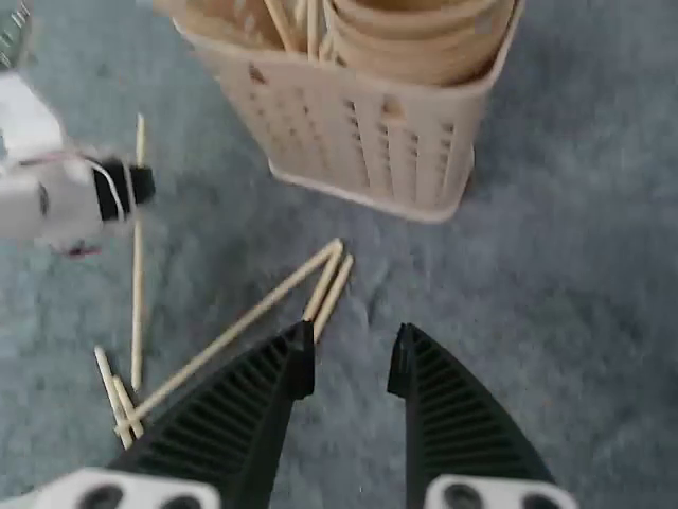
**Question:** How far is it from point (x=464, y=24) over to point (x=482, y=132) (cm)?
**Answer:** The distance is about 17.8 cm.

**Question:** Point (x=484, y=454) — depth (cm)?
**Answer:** 8.5 cm, roughly.

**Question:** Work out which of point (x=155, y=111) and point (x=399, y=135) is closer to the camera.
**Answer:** The nearer one is point (x=399, y=135).

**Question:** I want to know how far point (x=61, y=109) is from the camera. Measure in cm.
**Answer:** About 40.5 cm.

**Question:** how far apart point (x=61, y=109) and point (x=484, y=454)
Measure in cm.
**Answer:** That's roughly 44.5 cm.

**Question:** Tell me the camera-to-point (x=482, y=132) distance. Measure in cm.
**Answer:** 34.7 cm from the camera.

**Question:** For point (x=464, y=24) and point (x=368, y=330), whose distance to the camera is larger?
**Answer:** Looks like point (x=368, y=330).

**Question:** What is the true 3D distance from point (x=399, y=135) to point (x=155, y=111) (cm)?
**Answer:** Somewhere around 24.5 cm.

